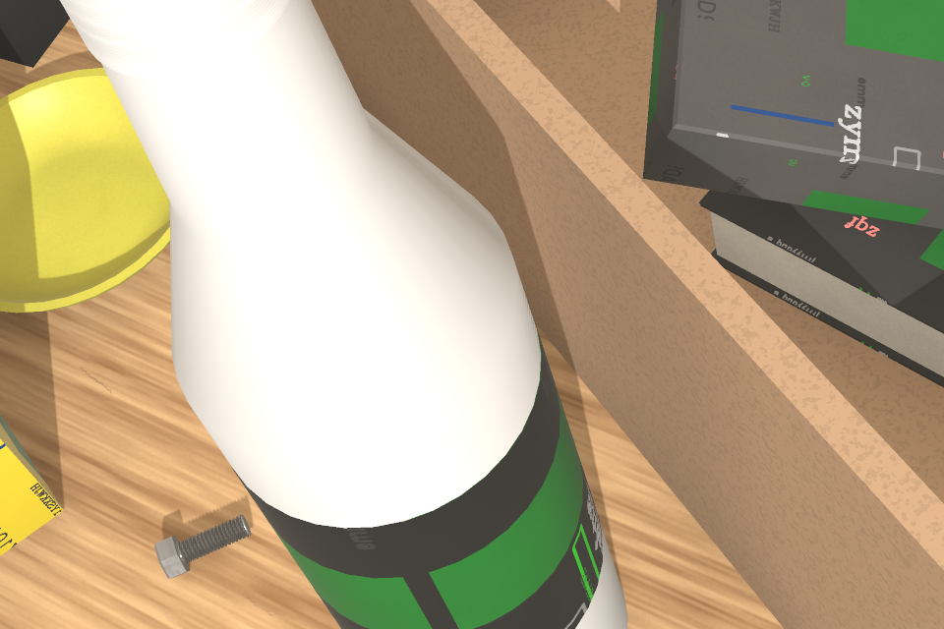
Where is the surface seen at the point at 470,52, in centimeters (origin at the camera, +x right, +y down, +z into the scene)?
(0.0, -5.2, 34.3)

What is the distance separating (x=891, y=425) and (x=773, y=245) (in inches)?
2.02

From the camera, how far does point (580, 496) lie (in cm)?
33.8

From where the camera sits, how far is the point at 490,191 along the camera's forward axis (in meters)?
0.40

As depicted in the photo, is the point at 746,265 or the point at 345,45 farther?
the point at 345,45

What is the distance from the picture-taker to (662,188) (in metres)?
0.46

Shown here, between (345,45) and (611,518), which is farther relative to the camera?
(345,45)

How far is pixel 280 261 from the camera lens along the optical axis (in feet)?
0.82

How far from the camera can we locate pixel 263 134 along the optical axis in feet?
0.76

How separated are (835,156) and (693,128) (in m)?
0.03

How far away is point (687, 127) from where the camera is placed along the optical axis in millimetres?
369

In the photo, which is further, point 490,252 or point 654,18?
point 654,18

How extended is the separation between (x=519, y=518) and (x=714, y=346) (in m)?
0.05

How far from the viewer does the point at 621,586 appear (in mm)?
402

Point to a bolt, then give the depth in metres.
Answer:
(199, 545), 0.424 metres

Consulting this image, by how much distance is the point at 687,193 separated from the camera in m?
0.46

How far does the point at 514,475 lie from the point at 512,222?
0.365 ft

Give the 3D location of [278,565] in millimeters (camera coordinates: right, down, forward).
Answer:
(-47, 62, 424)
